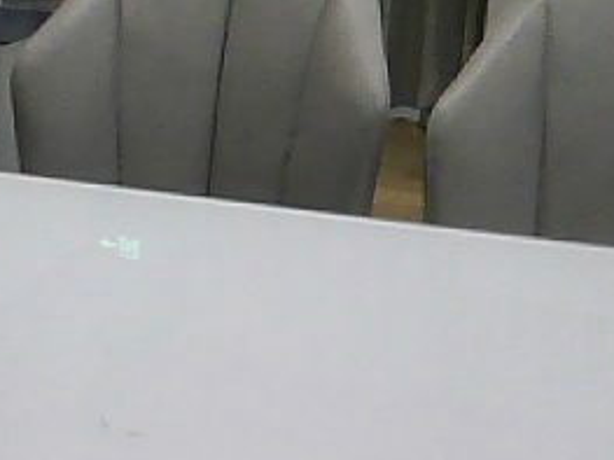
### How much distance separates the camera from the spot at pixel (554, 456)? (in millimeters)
The distance from the camera to the spot at pixel (554, 456) is 616 millimeters.

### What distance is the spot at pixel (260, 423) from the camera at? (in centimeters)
The spot at pixel (260, 423) is at a depth of 63.2 centimeters.

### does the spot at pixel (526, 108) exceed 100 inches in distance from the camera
nope

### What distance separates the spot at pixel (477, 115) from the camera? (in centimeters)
The distance between the lens and the spot at pixel (477, 115) is 127.7 centimeters.

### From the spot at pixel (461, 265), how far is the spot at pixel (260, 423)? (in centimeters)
The vector from the spot at pixel (461, 265) to the spot at pixel (260, 423) has a length of 28.9 centimeters.

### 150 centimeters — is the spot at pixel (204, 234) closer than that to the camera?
yep

